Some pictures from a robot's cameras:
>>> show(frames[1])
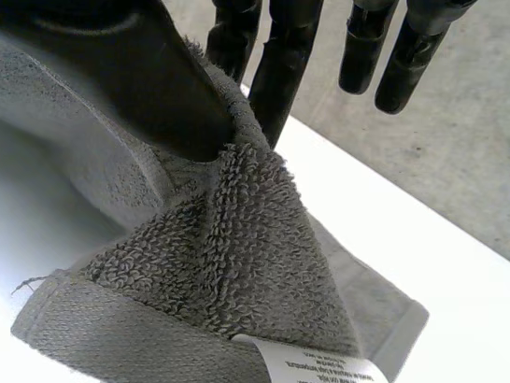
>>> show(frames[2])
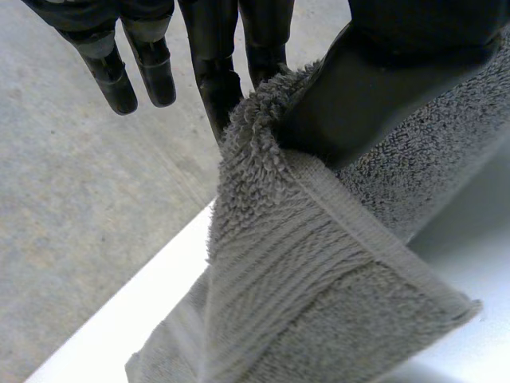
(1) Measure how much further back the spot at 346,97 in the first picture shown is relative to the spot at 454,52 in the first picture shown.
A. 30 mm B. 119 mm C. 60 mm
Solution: B. 119 mm
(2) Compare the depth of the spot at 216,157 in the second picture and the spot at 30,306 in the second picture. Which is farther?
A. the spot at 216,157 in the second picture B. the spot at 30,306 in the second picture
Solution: A. the spot at 216,157 in the second picture
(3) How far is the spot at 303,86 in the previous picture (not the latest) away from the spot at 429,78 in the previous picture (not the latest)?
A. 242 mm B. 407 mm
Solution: A. 242 mm
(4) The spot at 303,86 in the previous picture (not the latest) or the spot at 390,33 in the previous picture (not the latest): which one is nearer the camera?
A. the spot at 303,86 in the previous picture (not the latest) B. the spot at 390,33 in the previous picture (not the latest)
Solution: B. the spot at 390,33 in the previous picture (not the latest)
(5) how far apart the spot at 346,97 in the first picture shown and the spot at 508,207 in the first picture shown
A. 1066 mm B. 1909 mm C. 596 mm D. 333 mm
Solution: D. 333 mm
